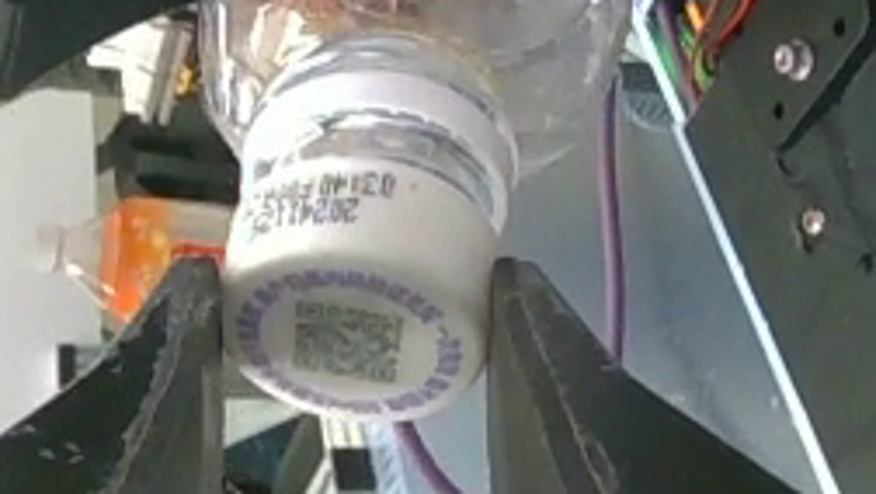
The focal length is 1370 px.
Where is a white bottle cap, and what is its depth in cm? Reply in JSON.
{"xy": [359, 259], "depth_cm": 13.3}
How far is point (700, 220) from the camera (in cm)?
52.1
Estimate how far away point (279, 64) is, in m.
0.165
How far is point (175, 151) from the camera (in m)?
2.592
